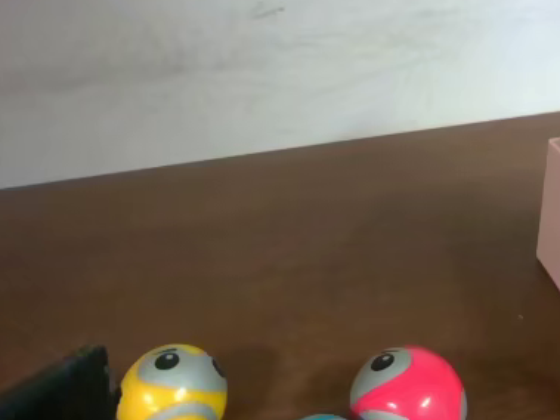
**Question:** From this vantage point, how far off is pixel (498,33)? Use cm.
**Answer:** ~54.7cm

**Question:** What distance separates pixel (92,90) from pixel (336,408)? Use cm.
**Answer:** ~48.9cm

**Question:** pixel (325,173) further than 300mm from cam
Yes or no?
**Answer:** yes

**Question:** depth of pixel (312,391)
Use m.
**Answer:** ~0.302m

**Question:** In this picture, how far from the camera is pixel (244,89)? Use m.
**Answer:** ~0.598m

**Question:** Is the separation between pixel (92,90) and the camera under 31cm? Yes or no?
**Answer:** no

